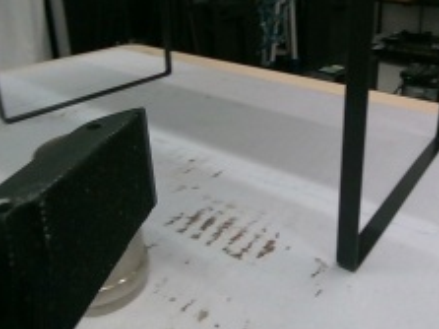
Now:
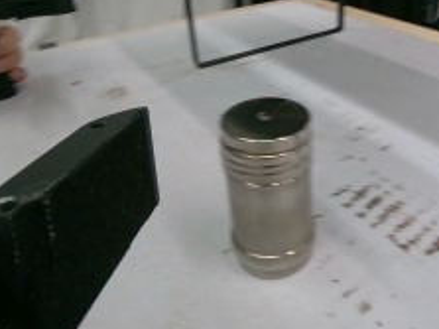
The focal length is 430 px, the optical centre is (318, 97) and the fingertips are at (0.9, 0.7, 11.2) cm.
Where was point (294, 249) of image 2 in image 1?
[126, 276]
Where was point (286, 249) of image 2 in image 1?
[119, 277]
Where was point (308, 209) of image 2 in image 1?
[142, 240]
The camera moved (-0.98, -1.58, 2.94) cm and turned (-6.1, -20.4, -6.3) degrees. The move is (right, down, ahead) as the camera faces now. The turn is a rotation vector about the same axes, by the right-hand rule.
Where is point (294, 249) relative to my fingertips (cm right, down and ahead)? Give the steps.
Match in image 1: (126, 276)
Lens distortion: small
With the camera's turn undone = (126, 276) rotated by (6.1, 20.4, 6.3) degrees = (280, 200)
Disparity in y = 200 - 249 = -49 px
Pixels from centre = 200 - 97 = 103 px
Depth = (focal length * move down - pixels from centre * move ahead) / disparity = (430 * (-1.58) - 103 * 2.94) / (-49) = (-679.4 - 302.82) / (-49) = -982.22 / (-49) = 20.0 cm
Right of the camera = (x - centre x) * depth / focal length = (294 - 318) * 20.0 / 430 = -1.1 cm
Down from the camera = (y - centre y) * depth / focal length = (249 - 97) * 20.0 / 430 = 7.1 cm
From the fingertips = (right, down, depth) - fingertips = (-1.1, 7.1, 20.0) - (0.9, 0.7, 11.2) = (-2.0, 6.4, 8.8) cm
If I closed now, would that point be between the fingertips? no
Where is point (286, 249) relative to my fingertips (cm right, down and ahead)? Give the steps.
Match in image 1: (119, 277)
Lens distortion: small
With the camera's turn undone = (119, 277) rotated by (6.1, 20.4, 6.3) degrees = (275, 199)
Disparity in y = 199 - 249 = -50 px
Pixels from centre = 199 - 97 = 102 px
Depth = (focal length * move down - pixels from centre * move ahead) / disparity = (430 * (-1.58) - 102 * 2.94) / (-50) = (-679.4 - 299.88) / (-50) = -979.28 / (-50) = 19.6 cm
Right of the camera = (x - centre x) * depth / focal length = (286 - 318) * 19.6 / 430 = -1.5 cm
Down from the camera = (y - centre y) * depth / focal length = (249 - 97) * 19.6 / 430 = 6.9 cm
From the fingertips = (right, down, depth) - fingertips = (-1.5, 6.9, 19.6) - (0.9, 0.7, 11.2) = (-2.4, 6.2, 8.4) cm
If I closed now, would that point be between the fingertips? no
